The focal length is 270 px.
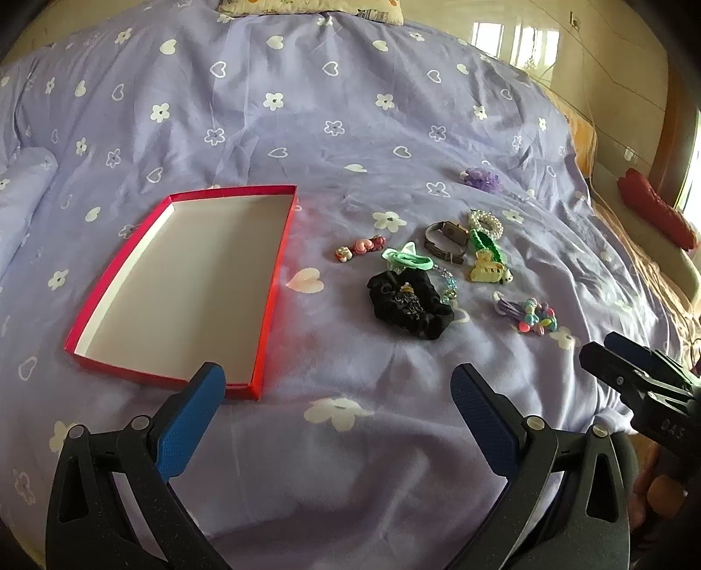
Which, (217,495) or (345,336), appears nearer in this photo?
(217,495)

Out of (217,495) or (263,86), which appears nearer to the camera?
(217,495)

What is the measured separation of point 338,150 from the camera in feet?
1.525

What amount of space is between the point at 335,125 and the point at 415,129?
18.6cm

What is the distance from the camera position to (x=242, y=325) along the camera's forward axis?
22.4cm

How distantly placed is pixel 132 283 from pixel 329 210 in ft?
0.885

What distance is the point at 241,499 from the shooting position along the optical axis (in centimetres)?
10.9

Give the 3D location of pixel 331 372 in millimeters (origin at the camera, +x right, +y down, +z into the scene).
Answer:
(-5, 62, 194)

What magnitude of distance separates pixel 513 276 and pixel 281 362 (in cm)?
28.0

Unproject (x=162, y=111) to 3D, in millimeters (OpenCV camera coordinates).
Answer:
(-354, -358, 371)

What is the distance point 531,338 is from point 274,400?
0.787 ft

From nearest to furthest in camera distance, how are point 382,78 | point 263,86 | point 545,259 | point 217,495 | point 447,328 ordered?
point 217,495 < point 447,328 < point 545,259 < point 263,86 < point 382,78

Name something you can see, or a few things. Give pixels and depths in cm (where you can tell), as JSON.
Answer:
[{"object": "shallow red box", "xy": [272, 280], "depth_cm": 22.5}, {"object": "pearl bracelet", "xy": [484, 221]}, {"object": "brown watch", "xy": [446, 239], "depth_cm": 32.8}, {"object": "mint hair tie", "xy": [405, 259]}, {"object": "purple scrunchie", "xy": [482, 177], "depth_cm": 42.8}, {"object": "black scrunchie", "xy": [407, 307], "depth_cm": 22.4}]

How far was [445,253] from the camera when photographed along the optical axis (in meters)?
0.296

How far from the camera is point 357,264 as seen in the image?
286 mm

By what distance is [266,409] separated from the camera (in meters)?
0.154

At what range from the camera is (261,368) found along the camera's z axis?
183 mm

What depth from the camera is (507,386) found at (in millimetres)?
173
